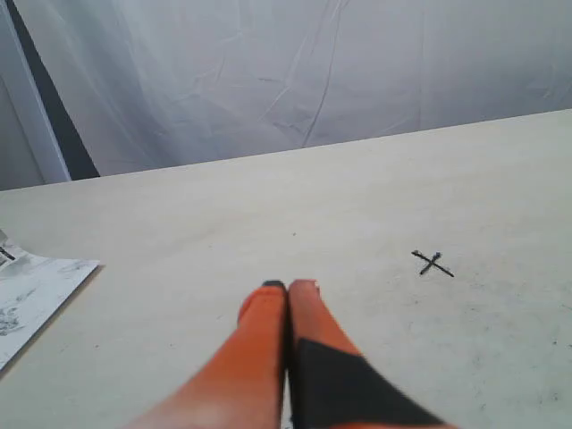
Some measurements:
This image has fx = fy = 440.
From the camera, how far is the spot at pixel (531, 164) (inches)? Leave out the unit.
23.7

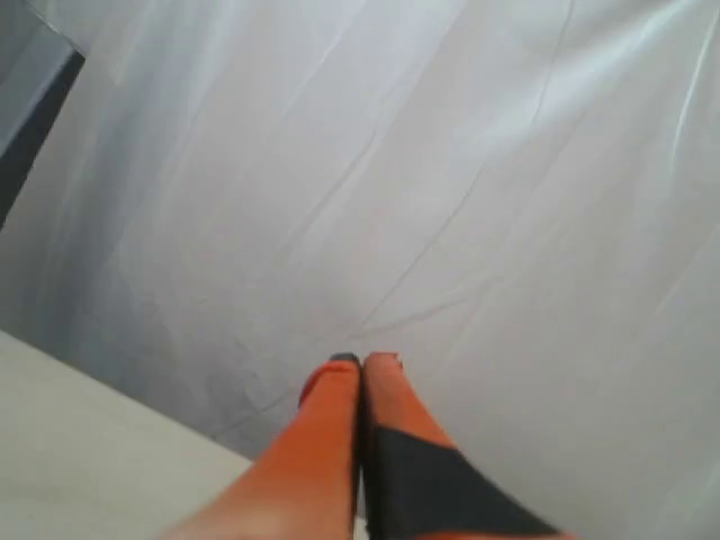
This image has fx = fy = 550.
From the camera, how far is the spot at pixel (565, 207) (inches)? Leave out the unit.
32.4

